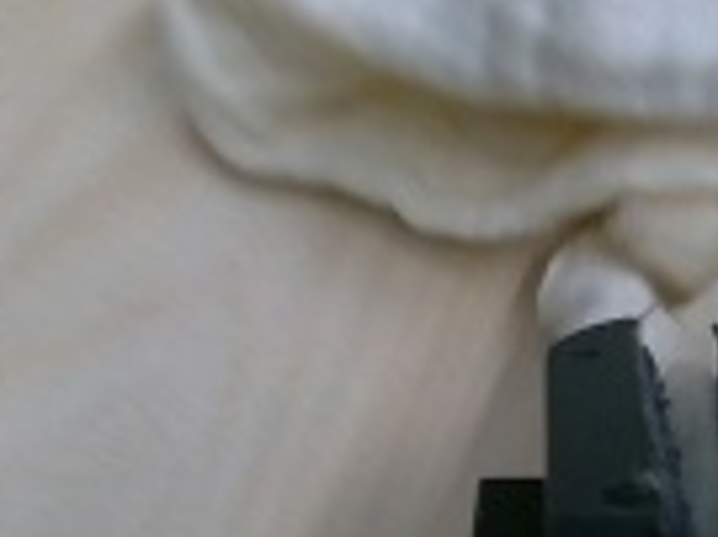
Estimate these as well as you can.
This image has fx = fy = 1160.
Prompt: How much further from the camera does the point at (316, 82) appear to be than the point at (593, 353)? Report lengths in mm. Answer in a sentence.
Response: The difference in camera distance, the point at (316, 82) minus the point at (593, 353), is 29 mm.

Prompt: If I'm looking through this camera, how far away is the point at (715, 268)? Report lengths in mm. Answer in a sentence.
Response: By my estimate, the point at (715, 268) is 129 mm from the camera.

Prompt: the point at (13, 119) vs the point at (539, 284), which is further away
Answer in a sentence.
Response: Looking at the point at (13, 119) and the point at (539, 284), the one further back is the point at (13, 119).

